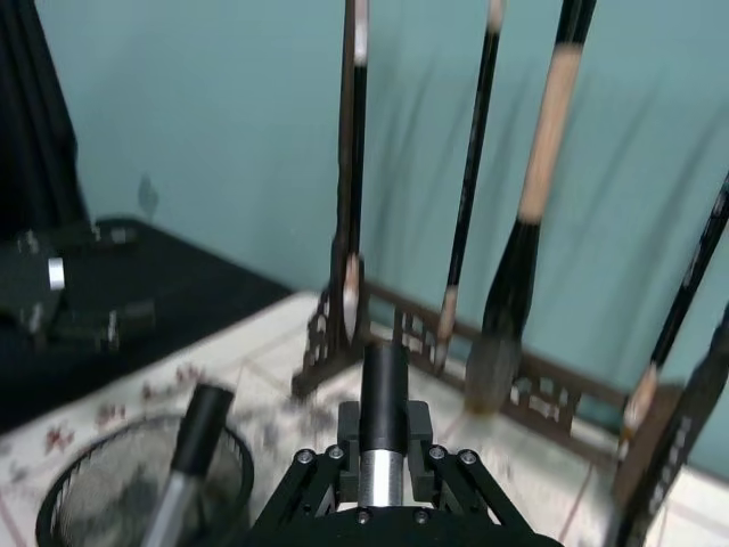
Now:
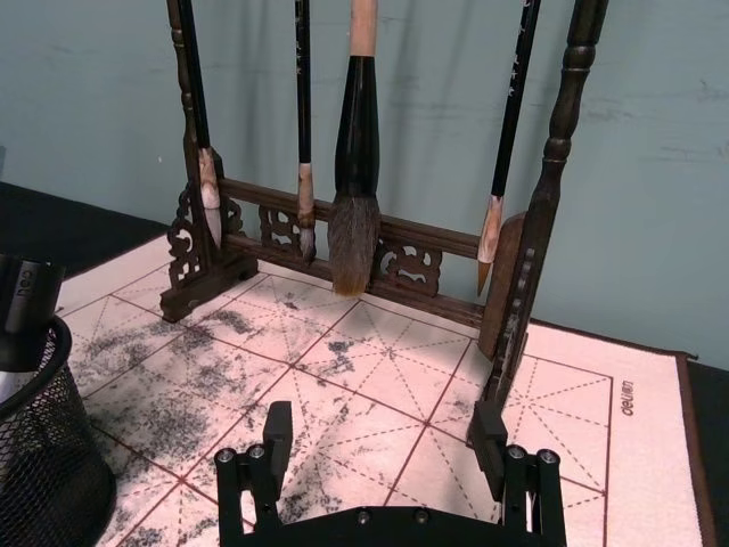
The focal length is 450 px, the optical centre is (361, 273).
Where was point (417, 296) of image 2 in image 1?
[549, 429]
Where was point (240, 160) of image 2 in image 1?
[370, 242]
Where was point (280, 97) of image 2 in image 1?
[417, 194]
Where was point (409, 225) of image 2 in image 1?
[550, 360]
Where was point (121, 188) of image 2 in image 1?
[252, 246]
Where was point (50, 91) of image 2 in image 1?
[205, 157]
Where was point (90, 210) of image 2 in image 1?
[223, 262]
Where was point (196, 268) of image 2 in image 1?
[325, 351]
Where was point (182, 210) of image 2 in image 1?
[322, 303]
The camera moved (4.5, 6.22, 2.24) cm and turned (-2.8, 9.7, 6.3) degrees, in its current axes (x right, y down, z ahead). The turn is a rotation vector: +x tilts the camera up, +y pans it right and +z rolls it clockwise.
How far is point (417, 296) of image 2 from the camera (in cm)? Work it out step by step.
In image 1: (549, 429)
Lens distortion: small
Without the rotation = (549, 429) rotated by (2.8, -9.7, -6.3) degrees = (476, 381)
Parallax in y = 381 - 296 = 85 px
Pixels from centre = 381 - 273 = 108 px
Depth = (focal length × move down - pixels from centre × move ahead) / parallax = (450 × 6.22 - 108 × 2.24) / 85 = (2799 - 241.92) / 85 = 2557.08 / 85 = 30.1 cm
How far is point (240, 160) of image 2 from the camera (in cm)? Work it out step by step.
In image 1: (370, 242)
Lens distortion: small
Without the rotation = (370, 242) rotated by (2.8, -9.7, -6.3) degrees = (289, 223)
Parallax in y = 223 - 160 = 63 px
Pixels from centre = 223 - 273 = -50 px
Depth = (focal length × move down - pixels from centre × move ahead) / parallax = (450 × 6.22 - (-50) × 2.24) / 63 = (2799 - (-112)) / 63 = 2911 / 63 = 46.2 cm
